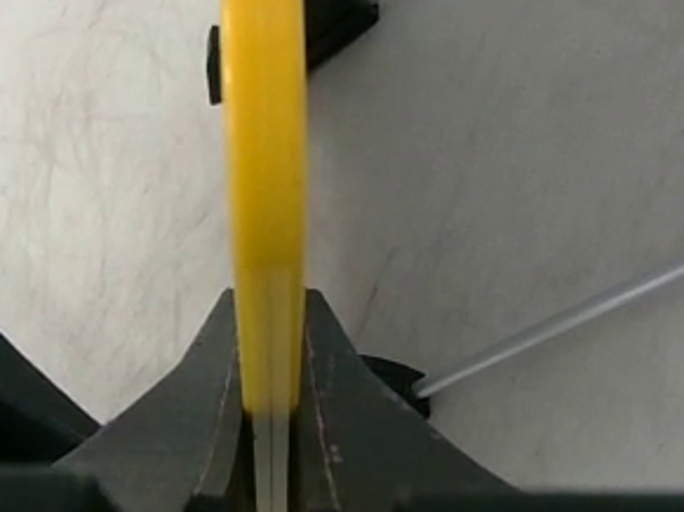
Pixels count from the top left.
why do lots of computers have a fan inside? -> it blows air over the hot parts to keep them from overheating.
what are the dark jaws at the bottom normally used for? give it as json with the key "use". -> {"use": "gripping and holding objects"}
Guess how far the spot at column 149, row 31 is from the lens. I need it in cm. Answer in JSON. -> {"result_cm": 47.1}
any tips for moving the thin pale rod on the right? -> go slowly and don't pull hard on it, since its end meets a dark piece and it may be attached.
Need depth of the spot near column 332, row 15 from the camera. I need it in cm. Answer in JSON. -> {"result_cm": 32.0}
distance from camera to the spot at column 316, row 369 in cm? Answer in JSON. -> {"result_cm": 10.7}
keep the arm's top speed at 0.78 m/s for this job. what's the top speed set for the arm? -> 0.78 m/s
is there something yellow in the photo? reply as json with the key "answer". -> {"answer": "yes"}
